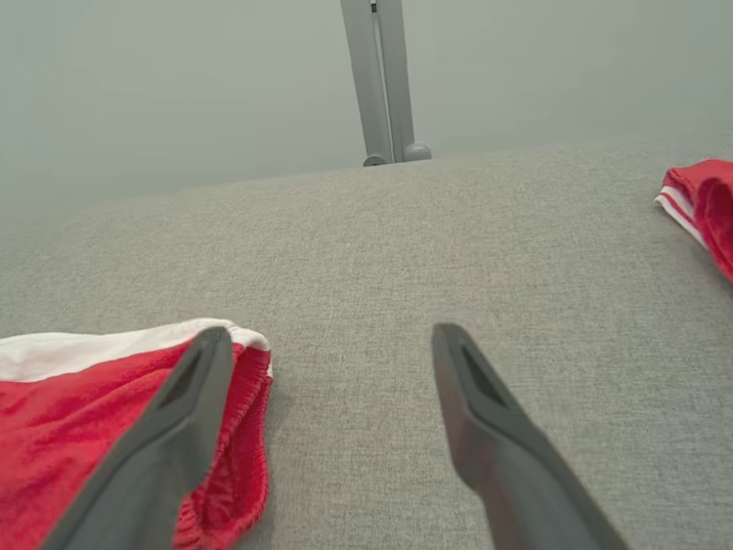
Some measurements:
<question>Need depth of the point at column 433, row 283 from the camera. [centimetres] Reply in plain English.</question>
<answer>From the lens, the point at column 433, row 283 is about 28.9 cm away.</answer>
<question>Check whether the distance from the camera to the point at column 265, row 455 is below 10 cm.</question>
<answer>no</answer>
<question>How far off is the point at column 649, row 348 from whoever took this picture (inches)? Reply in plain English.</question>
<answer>The distance between the lens and the point at column 649, row 348 is 9.3 in.</answer>
